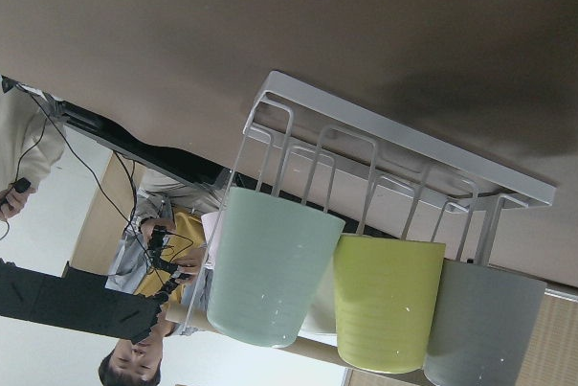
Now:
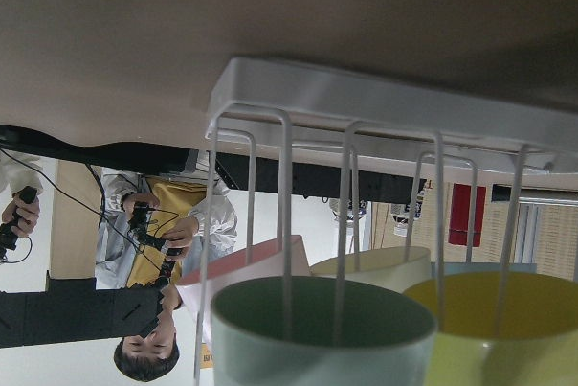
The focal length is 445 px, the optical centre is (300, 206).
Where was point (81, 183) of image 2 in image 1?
[120, 190]
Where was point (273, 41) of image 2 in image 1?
[291, 63]
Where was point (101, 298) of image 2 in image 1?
[107, 297]
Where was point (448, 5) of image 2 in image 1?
[358, 54]
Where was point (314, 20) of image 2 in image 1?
[308, 53]
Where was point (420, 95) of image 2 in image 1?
[364, 111]
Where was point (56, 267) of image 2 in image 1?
[77, 258]
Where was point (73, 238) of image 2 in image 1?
[99, 237]
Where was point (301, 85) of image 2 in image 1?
[302, 90]
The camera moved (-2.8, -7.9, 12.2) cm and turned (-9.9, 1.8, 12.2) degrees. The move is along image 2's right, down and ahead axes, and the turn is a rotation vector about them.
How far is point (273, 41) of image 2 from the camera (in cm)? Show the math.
Match in image 1: (291, 63)
Lens distortion: small
With the camera's turn undone = (291, 63) rotated by (9.9, -1.8, -12.2) degrees = (235, -20)
Parallax in y = -20 - 41 = -61 px
Pixels from centre = -20 - 206 = -226 px
Depth = (focal length × move down - pixels from centre × move ahead) / parallax = (445 × (-7.9) - (-226) × 12.2) / (-61) = (-3515.5 - (-2757.2)) / (-61) = -758.3 / (-61) = 12.4 cm
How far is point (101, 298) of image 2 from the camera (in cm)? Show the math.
Match in image 1: (107, 297)
Lens distortion: small
With the camera's turn undone = (107, 297) rotated by (9.9, -1.8, -12.2) degrees = (111, 259)
Parallax in y = 259 - 298 = -39 px
Pixels from centre = 259 - 206 = 53 px
Depth = (focal length × move down - pixels from centre × move ahead) / parallax = (445 × (-7.9) - 53 × 12.2) / (-39) = (-3515.5 - 646.6) / (-39) = -4162.1 / (-39) = 106.7 cm
